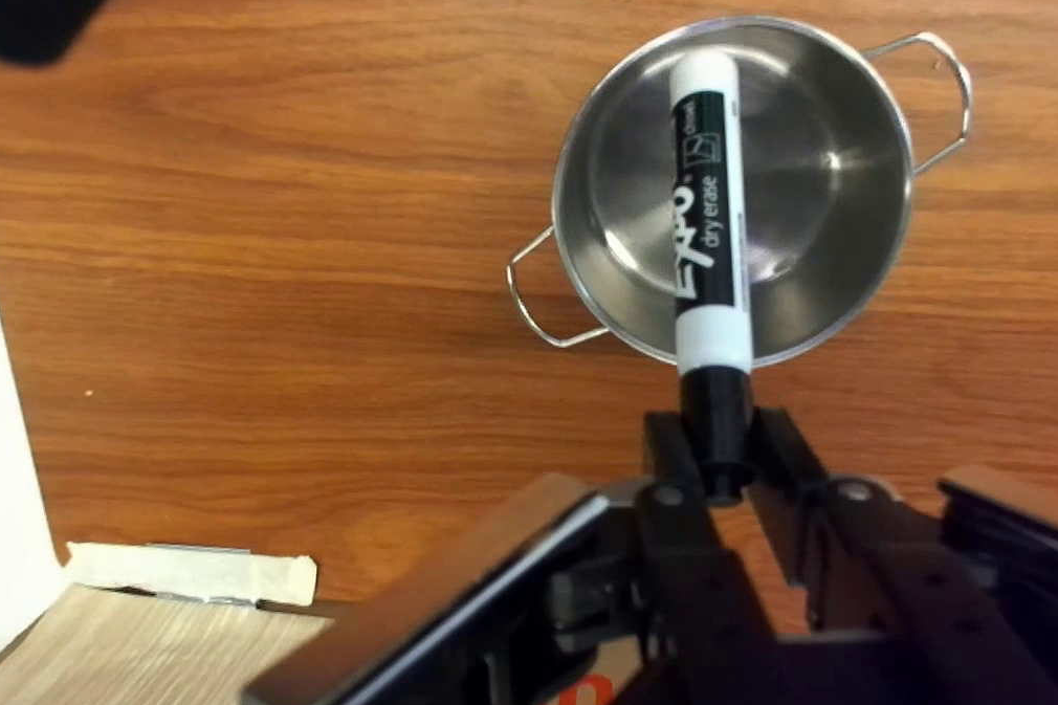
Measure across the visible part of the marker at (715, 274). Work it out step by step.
Physical span: about 1.7 cm
Edge pixels: (675, 276), (747, 273)
Apparent span = sqrt((747 - 675)^2 + (276 - 273)^2) = 72 px
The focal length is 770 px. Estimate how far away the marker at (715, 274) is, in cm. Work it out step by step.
Distance from the camera = focal length * physical span / apparent span = 770 * 1.7 / 72 = 18.2 cm
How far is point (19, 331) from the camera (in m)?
0.32
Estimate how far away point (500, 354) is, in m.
0.30
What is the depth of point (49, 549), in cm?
35.6
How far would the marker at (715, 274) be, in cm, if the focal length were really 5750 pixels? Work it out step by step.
Distance from the camera = focal length * physical span / apparent span = 5750 * 1.7 / 72 = 135.8 cm
